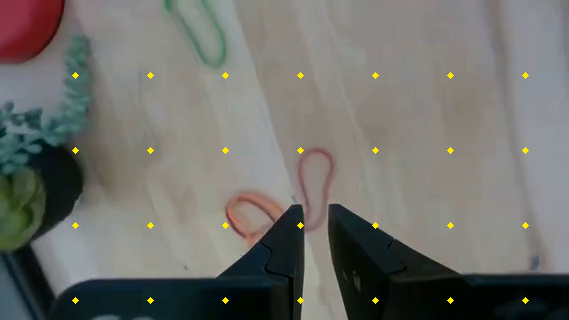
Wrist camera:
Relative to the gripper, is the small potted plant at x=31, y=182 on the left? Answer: Yes
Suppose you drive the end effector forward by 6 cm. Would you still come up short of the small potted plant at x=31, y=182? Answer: Yes
